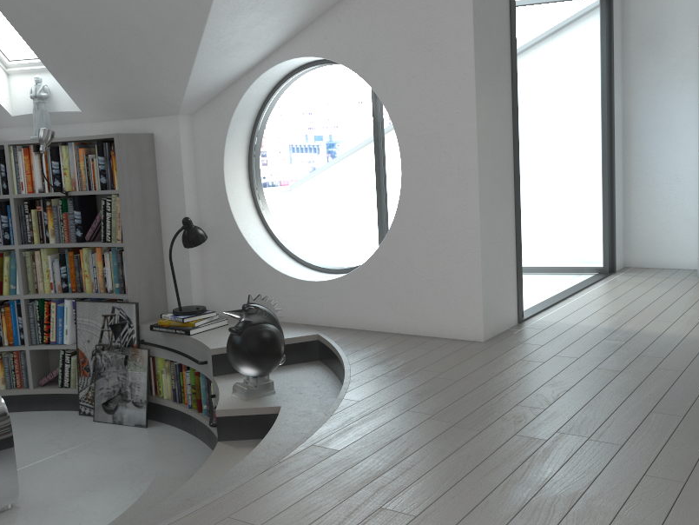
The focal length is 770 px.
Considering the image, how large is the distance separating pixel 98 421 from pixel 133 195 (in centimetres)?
165

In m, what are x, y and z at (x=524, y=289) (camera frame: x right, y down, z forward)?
(1.39, 0.21, 6.13)

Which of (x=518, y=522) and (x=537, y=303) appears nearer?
(x=518, y=522)

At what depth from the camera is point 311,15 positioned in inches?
187

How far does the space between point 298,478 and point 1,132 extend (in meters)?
4.49

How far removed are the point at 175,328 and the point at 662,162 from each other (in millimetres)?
4352

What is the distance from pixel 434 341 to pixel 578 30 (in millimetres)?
25201

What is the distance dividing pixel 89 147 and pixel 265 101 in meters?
1.37

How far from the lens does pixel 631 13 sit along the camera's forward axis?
662 centimetres

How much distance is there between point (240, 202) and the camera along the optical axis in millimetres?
5591

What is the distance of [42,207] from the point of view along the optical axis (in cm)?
576

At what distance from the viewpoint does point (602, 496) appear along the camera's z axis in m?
2.45

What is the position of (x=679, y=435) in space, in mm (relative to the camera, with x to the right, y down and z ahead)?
(1248, 655, 2920)

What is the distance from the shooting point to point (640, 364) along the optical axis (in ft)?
12.7

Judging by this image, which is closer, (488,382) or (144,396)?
(488,382)

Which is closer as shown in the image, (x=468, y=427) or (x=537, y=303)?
(x=468, y=427)

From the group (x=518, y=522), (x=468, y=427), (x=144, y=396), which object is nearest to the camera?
(x=518, y=522)

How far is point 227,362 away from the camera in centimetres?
473

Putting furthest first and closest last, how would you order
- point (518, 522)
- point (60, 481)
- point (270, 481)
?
point (60, 481)
point (270, 481)
point (518, 522)

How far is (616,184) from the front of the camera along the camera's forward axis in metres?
6.69

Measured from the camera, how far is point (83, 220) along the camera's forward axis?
18.7ft

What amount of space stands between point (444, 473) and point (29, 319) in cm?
423

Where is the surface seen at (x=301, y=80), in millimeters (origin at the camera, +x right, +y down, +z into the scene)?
(-2175, -8286, 34934)
